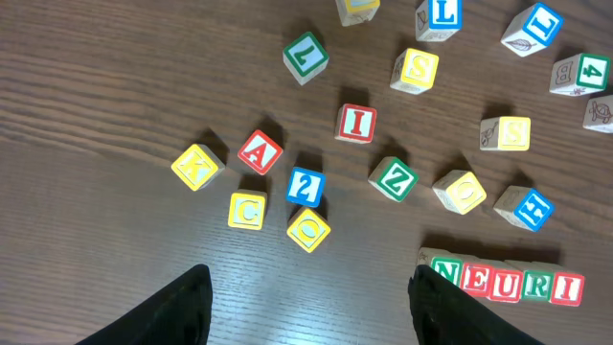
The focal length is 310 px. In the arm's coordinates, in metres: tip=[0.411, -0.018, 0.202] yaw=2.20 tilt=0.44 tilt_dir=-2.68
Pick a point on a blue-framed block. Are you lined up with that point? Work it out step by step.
Blue-framed block: at (301, 199)
Where the gripper would land: (290, 202)
Error right in the picture ~ 0.008 m
Error up in the picture ~ 0.006 m
Picture right, in the arm's axes = (cos(yaw), sin(yaw)) = (cos(2.20), sin(2.20)) = (-0.589, 0.808)
Picture up, in the arm's axes = (-sin(yaw), cos(yaw)) = (-0.808, -0.589)
Move = error right * picture right + error up * picture up = 0.008 * (-0.589, 0.808) + 0.006 * (-0.808, -0.589) = (-0.010, 0.003) m
New position = tip + move = (0.411, -0.018) + (-0.010, 0.003) = (0.401, -0.015) m
Distance to move = sqrt((-0.010)**2 + 0.003**2) = 0.010 m
Lined up (within 0.02 m)? 0.010 < 0.02, so yes
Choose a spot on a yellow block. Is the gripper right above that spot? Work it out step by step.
Yellow block: at (309, 229)
Where the gripper would land: (290, 202)
Error right in the picture ~ 0.017 m
Error up in the picture ~ -0.020 m
Picture right, in the arm's axes = (cos(yaw), sin(yaw)) = (cos(2.20), sin(2.20)) = (-0.589, 0.808)
Picture up, in the arm's axes = (-sin(yaw), cos(yaw)) = (-0.808, -0.589)
Move = error right * picture right + error up * picture up = 0.017 * (-0.589, 0.808) + (-0.020) * (-0.808, -0.589) = (0.006, 0.026) m
New position = tip + move = (0.411, -0.018) + (0.006, 0.026) = (0.417, 0.008) m
Distance to move = sqrt(0.006**2 + 0.026**2) = 0.027 m
Lined up (within 0.02 m)? 0.027 >= 0.02, so no
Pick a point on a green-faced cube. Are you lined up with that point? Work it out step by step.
Green-faced cube: at (305, 56)
Where the gripper would land: (290, 202)
Error right in the picture ~ 0.010 m
Error up in the picture ~ 0.131 m
Picture right, in the arm's axes = (cos(yaw), sin(yaw)) = (cos(2.20), sin(2.20)) = (-0.589, 0.808)
Picture up, in the arm's axes = (-sin(yaw), cos(yaw)) = (-0.808, -0.589)
Move = error right * picture right + error up * picture up = 0.010 * (-0.589, 0.808) + 0.131 * (-0.808, -0.589) = (-0.112, -0.069) m
New position = tip + move = (0.411, -0.018) + (-0.112, -0.069) = (0.299, -0.087) m
Distance to move = sqrt((-0.112)**2 + (-0.069)**2) = 0.132 m
Lined up (within 0.02 m)? 0.132 >= 0.02, so no
